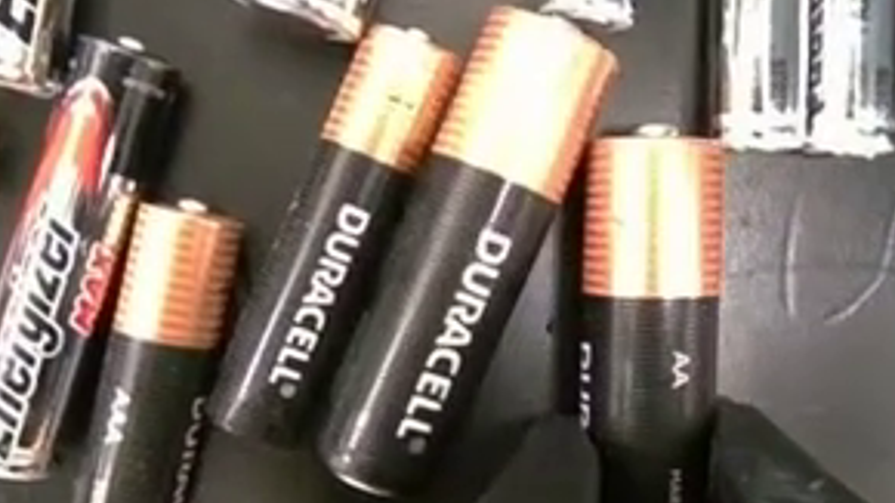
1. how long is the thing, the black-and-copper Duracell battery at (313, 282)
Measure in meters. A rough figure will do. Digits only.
0.04
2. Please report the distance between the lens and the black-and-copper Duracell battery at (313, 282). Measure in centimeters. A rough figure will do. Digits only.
10
